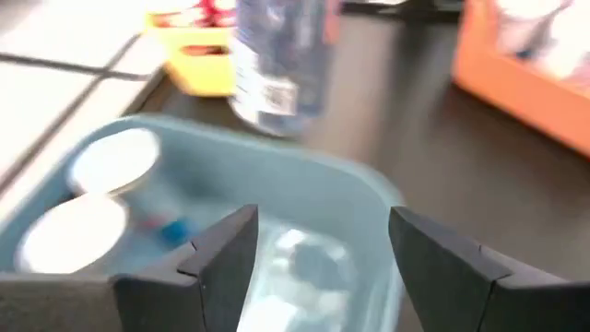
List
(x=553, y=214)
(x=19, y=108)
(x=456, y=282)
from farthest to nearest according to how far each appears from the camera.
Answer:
(x=19, y=108) → (x=553, y=214) → (x=456, y=282)

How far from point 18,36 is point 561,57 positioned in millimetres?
856

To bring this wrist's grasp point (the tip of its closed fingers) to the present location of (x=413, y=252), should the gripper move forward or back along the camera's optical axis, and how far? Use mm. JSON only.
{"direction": "back", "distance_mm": 22}

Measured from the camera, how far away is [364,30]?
19.14 inches

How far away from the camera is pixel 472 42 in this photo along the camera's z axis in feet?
1.182

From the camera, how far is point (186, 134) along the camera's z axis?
0.251 metres

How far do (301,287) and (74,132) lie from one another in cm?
38.4

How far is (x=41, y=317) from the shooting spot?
36mm

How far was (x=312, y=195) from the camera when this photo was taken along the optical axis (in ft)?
0.869

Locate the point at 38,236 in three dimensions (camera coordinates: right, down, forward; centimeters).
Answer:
(-16.3, 4.3, 18.6)

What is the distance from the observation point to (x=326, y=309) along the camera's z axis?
274 millimetres

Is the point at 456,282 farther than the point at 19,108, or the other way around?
the point at 19,108

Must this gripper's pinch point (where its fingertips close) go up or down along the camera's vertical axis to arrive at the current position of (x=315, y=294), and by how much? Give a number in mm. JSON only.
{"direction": "down", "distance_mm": 100}

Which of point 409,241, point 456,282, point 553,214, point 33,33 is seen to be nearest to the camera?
point 456,282

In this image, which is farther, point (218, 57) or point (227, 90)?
point (227, 90)

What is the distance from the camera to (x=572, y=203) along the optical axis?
12.06 inches

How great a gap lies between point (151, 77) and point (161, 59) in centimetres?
4.4

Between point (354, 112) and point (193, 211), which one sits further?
point (354, 112)

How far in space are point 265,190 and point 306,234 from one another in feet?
0.235

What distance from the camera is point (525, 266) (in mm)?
64

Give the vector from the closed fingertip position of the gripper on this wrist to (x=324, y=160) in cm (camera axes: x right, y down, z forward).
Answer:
(1.1, -2.6, 12.0)

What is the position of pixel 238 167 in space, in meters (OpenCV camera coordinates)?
(-0.053, -0.001, 0.266)

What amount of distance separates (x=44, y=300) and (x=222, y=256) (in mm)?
38

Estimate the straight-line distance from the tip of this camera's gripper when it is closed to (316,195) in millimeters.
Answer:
152

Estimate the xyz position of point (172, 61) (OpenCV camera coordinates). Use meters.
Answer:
(-0.160, -0.138, 0.380)

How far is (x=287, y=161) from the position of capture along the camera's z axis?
0.789 feet

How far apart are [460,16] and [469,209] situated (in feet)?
1.146
